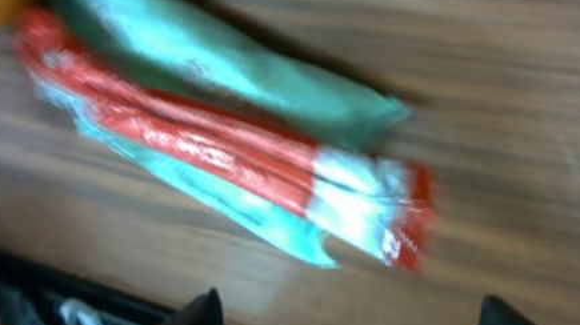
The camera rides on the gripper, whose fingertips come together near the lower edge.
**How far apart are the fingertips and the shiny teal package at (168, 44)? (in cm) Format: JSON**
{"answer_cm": 10.5}

